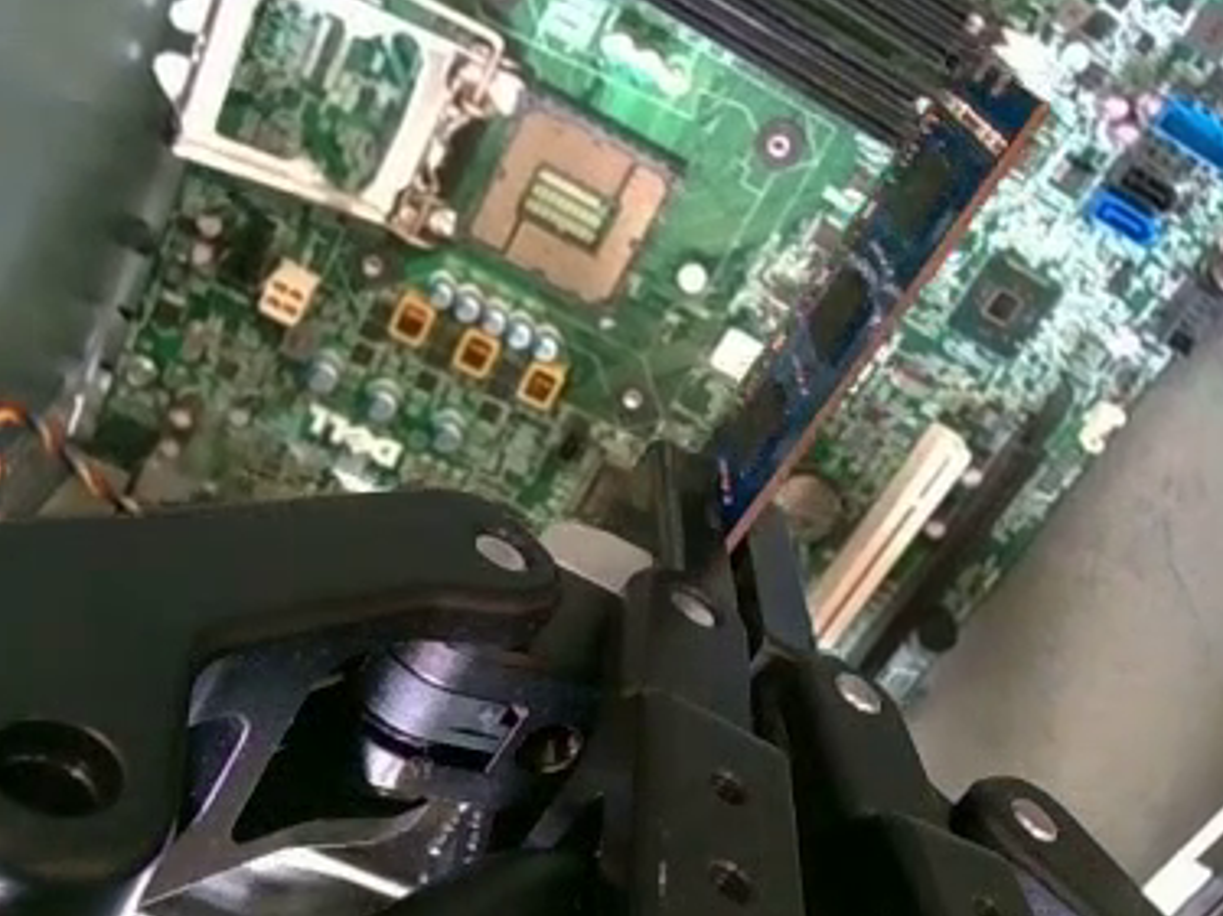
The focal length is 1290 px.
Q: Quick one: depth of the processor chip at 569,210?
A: Approximately 320 millimeters.
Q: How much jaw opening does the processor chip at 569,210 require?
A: 38 millimeters, roughly.
